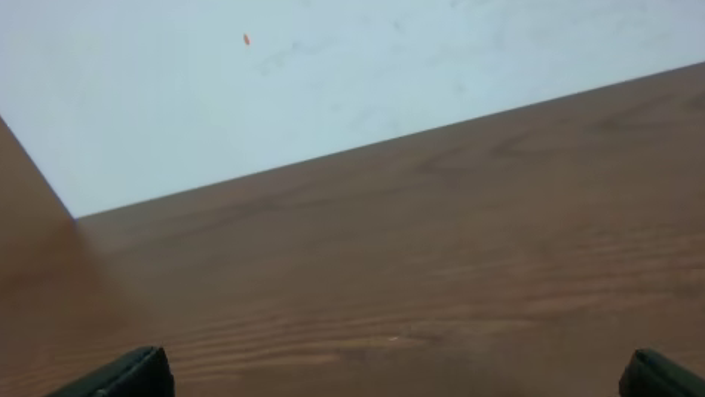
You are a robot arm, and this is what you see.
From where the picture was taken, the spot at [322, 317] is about 14.9 in away.
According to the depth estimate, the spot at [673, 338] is 10.3 in from the camera.
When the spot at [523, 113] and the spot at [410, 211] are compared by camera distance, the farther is the spot at [523, 113].
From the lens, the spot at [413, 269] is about 15.4 in away.
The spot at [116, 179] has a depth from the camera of 28.0 in.
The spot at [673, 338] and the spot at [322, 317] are 9.4 in apart.
